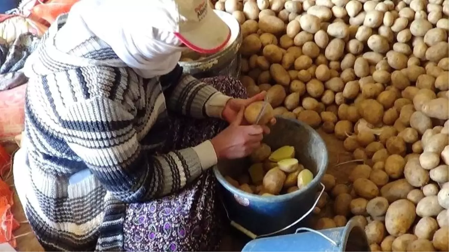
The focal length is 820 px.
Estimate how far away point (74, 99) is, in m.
1.751
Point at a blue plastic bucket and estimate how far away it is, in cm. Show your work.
Location: (314, 240)
Endpoints: (243, 248), (365, 237)
Apparent span = sqrt((365 - 243)**2 + (248 - 237)**2) = 122 px
Actual span ~ 27.1 cm
Distance = focal length * actual span / apparent span = 820 * 27.1 / 122 = 182.1 cm
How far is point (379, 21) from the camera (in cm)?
247.1
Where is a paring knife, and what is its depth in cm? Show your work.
Location: (262, 109)
Endpoints: (256, 124), (266, 95)
Apparent span = sqrt((266 - 256)**2 + (124 - 95)**2) = 31 px
Actual span ~ 7.4 cm
Distance = focal length * actual span / apparent span = 820 * 7.4 / 31 = 195.7 cm
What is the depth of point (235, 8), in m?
2.648
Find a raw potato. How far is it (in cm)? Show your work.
Location: (399, 217)
Endpoints: (392, 235), (408, 200)
Apparent span = sqrt((408 - 392)**2 + (235 - 200)**2) = 38 px
Actual span ~ 9.5 cm
Distance = focal length * actual span / apparent span = 820 * 9.5 / 38 = 205.0 cm
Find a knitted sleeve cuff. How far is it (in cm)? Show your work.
Location: (206, 154)
Endpoints: (202, 142), (210, 167)
Apparent span = sqrt((210 - 202)**2 + (167 - 142)**2) = 26 px
Actual span ~ 6.2 cm
Distance = focal length * actual span / apparent span = 820 * 6.2 / 26 = 195.5 cm
